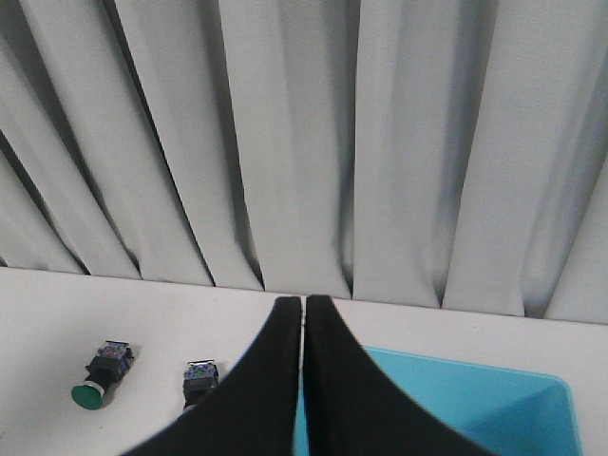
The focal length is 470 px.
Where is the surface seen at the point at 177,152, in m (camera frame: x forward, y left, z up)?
(0.519, 0.137, 0.071)

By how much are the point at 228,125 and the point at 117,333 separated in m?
0.34

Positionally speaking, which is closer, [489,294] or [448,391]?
[448,391]

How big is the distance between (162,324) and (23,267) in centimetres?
29.8

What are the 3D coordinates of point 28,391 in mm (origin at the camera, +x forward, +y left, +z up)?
(585, 338, -217)

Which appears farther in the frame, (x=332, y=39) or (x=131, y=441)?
(x=131, y=441)

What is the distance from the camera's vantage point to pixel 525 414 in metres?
0.44

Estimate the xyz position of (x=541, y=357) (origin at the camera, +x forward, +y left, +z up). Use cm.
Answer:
(54.9, -28.0, -16.4)

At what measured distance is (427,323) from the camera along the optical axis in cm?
60.8

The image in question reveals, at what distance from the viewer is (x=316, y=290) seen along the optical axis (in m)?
0.65

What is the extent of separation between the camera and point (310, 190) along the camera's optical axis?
20.61 inches

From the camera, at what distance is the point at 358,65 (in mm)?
417

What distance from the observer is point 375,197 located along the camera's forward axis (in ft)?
1.65

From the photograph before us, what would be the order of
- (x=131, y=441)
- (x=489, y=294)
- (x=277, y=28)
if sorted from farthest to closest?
1. (x=489, y=294)
2. (x=131, y=441)
3. (x=277, y=28)

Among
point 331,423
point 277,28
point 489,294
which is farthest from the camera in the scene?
point 489,294

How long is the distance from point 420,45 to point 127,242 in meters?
0.50

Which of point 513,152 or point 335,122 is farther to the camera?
point 335,122

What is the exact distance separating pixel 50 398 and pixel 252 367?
0.61 meters

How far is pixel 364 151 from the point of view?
47.0 cm

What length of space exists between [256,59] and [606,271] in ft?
1.42

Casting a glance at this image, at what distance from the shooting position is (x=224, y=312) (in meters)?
0.66

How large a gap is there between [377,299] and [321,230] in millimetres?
147

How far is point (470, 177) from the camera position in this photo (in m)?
0.47
